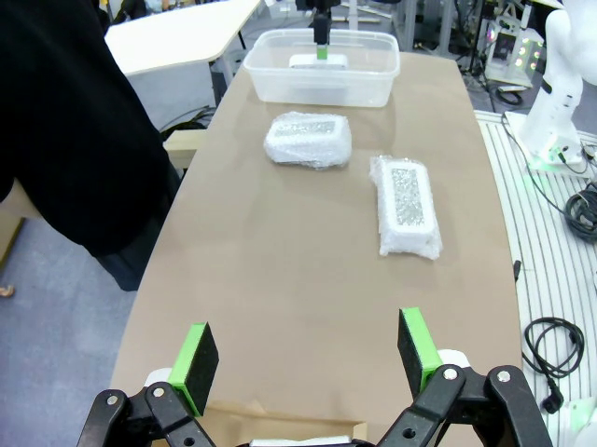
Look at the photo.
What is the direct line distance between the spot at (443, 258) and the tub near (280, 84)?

about 19 inches

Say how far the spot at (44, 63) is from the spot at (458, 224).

about 28 inches

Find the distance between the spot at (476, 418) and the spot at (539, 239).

about 29 inches

